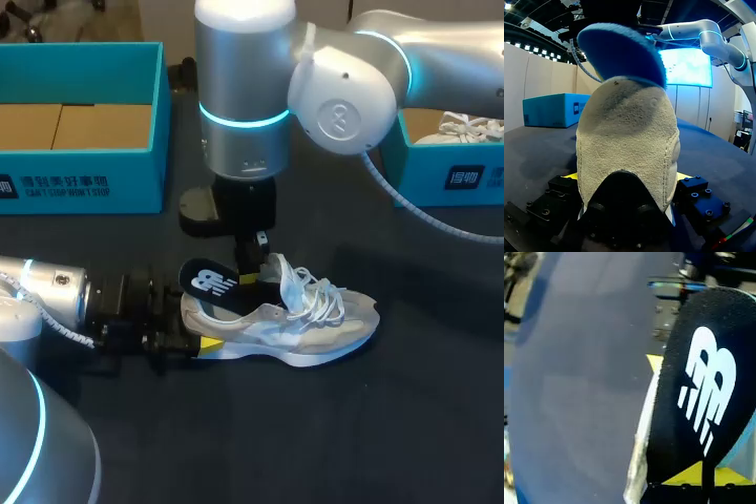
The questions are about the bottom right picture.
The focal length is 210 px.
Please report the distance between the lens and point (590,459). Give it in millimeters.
I'd say 279 millimeters.
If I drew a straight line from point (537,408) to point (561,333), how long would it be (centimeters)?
Around 12.8 centimeters, point to point.
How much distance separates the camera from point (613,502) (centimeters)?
Somewhere near 26.1 centimeters.
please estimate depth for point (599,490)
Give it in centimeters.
I'd say 27.2 centimeters.
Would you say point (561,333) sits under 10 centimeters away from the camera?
no
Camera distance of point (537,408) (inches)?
It's roughly 13.4 inches from the lens.
